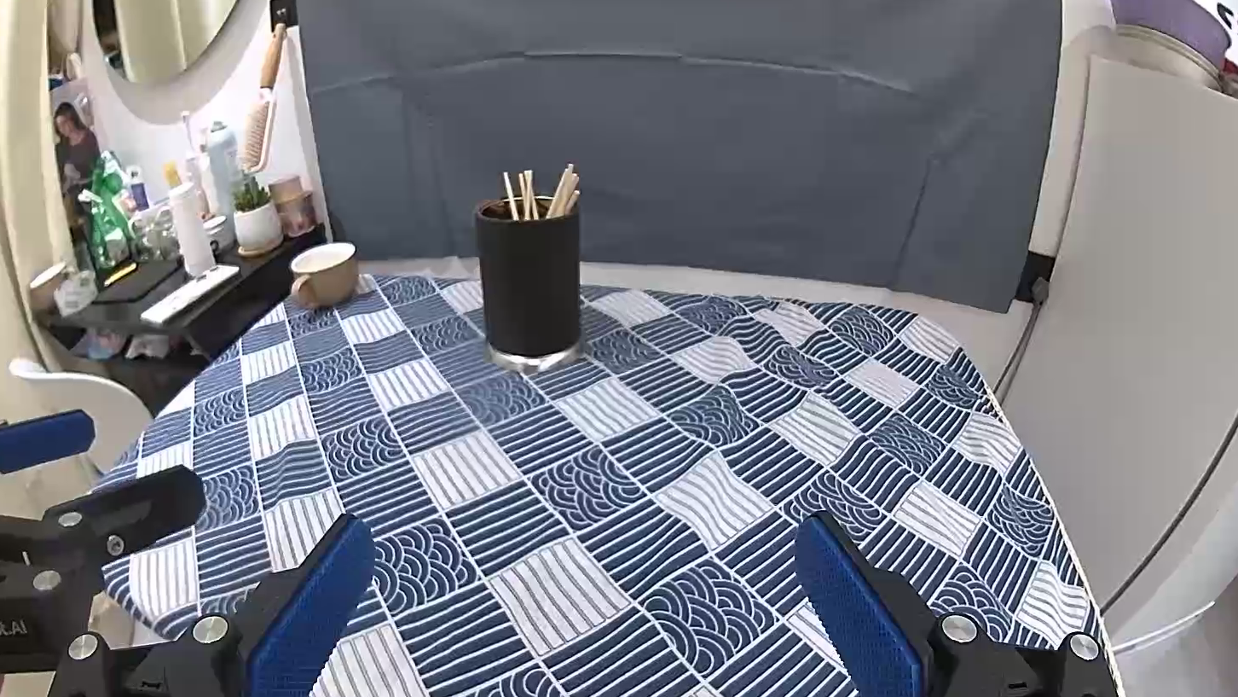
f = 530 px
Measured from the camera's view, what's the offset of the beige mug located at (325, 271) from the blue-and-white patterned cloth located at (586, 614) in left/right, up/down and forward/back? (Unit: inches) Answer: left by 14, then up by 12, then forward by 13
Relative to the black cylindrical holder located at (529, 259), is the beige mug on the left or the right in the image? Answer: left
Looking at the gripper camera image, is the black cylindrical holder located at (529, 259) wider than 8 inches? (Y/N) Answer: N
Which is true of the black cylindrical holder located at (529, 259) compared with the blue-and-white patterned cloth located at (586, 614): it is farther from the camera, or it is closer to the camera? Answer: farther
When the blue-and-white patterned cloth located at (586, 614) is moved to the black cylindrical holder located at (529, 259), is the motion up or down in the image? Answer: up
